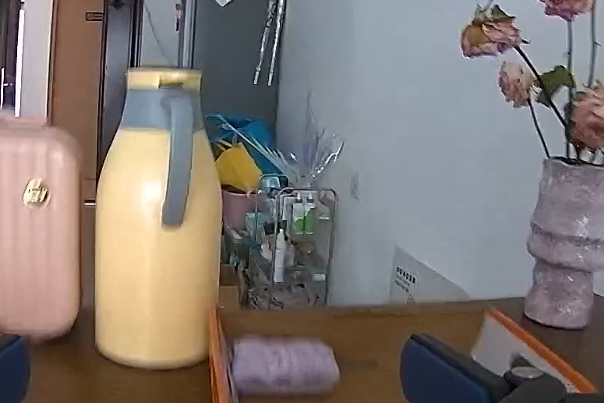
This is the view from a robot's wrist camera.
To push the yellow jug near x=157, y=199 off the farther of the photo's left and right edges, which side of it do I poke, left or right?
left
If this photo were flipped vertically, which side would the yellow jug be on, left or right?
left
